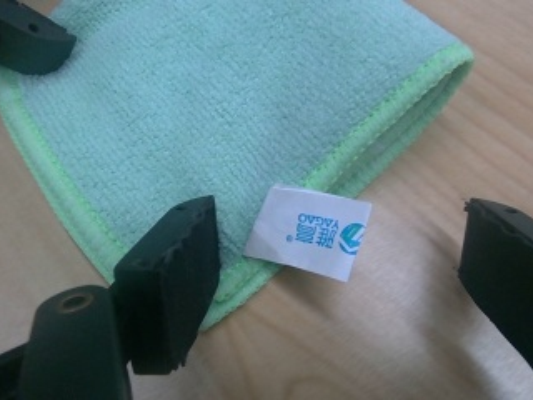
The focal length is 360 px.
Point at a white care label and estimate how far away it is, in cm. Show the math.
Position in the image: (308, 230)
Opposite edges: (259, 216), (360, 243)
Span in the image = √((360 − 259)² + (243 − 216)²) = 105 px
True span ≈ 2.6 cm
Depth = focal length × true span ÷ span in the image = 360 × 2.6 ÷ 105 = 8.9 cm
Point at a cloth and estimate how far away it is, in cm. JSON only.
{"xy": [220, 97], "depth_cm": 11.6}
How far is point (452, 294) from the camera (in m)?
0.105
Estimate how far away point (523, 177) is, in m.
0.119
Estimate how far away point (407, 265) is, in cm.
10.8
